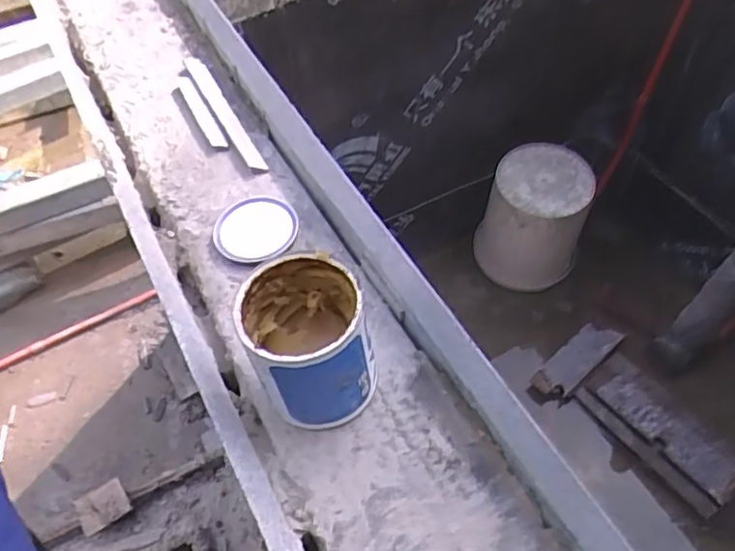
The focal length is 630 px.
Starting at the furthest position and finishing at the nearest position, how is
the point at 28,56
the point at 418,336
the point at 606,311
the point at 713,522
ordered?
the point at 28,56 > the point at 606,311 > the point at 713,522 > the point at 418,336

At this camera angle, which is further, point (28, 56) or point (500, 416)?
point (28, 56)

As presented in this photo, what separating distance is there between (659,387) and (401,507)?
1445 mm

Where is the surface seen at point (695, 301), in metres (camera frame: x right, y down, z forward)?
(0.889, 0.069, 1.705)

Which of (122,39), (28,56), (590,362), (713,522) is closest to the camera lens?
(122,39)

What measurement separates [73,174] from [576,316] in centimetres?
163.1

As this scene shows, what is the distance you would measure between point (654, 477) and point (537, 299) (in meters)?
0.647

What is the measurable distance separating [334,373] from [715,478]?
1.447 meters

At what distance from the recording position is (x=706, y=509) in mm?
1525

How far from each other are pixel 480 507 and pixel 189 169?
50.2 centimetres

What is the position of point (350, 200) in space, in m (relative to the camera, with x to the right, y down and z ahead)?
(-0.018, -0.079, 0.660)

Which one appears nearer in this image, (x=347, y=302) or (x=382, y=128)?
(x=347, y=302)

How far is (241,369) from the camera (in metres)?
0.597

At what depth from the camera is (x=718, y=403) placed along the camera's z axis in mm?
1804

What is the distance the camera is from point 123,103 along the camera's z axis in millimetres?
839

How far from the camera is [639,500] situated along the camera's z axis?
1.622 meters

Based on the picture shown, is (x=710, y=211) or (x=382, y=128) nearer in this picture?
(x=382, y=128)

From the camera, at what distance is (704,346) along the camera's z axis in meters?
1.769

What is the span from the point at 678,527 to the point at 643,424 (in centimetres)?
25.7

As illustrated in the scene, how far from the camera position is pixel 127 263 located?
2083 mm

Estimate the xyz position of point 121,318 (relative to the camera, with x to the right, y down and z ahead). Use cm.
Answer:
(-76.7, 13.4, 196.0)

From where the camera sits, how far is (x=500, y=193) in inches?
68.85

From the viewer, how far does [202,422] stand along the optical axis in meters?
1.763
